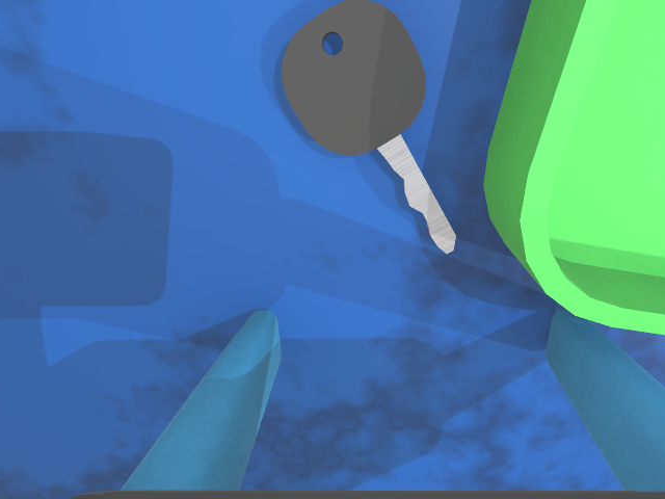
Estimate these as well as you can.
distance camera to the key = 3 inches
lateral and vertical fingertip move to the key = 0 inches left, 2 inches up
